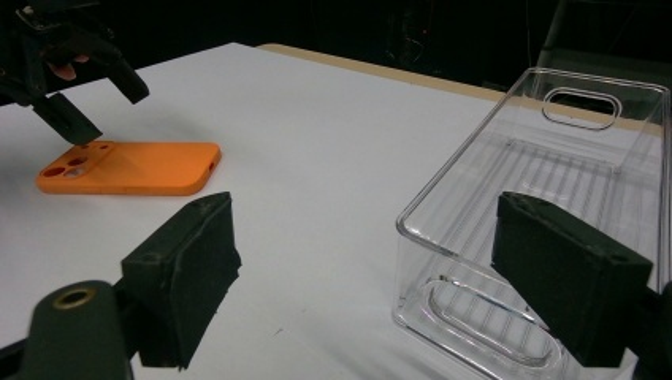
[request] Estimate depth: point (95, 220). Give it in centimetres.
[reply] 27.5 centimetres
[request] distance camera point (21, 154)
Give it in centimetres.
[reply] 36.1 centimetres
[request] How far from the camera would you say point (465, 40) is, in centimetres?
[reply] 173.9 centimetres
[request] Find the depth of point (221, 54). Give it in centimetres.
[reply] 62.5 centimetres
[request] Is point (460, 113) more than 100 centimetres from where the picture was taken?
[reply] no
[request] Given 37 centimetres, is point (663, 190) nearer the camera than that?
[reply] yes
